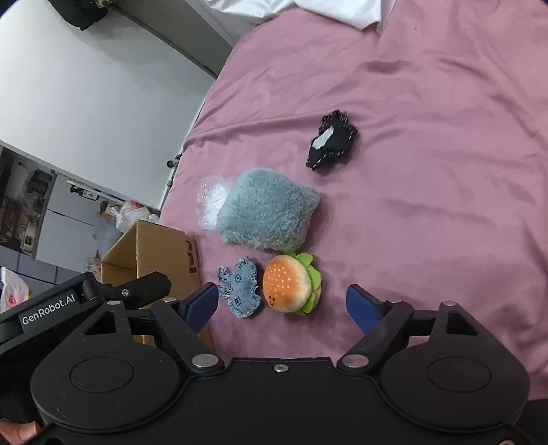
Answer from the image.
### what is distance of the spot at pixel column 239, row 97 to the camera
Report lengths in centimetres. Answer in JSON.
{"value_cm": 38.6}

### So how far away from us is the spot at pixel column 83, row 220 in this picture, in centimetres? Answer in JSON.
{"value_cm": 183.4}

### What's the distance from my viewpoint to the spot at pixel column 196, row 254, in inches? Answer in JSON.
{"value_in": 13.3}

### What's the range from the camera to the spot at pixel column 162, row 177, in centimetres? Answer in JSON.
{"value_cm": 129.5}

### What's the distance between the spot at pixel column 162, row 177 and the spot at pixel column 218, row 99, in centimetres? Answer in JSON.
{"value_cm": 102.8}

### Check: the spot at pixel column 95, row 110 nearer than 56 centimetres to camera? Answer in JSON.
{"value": false}

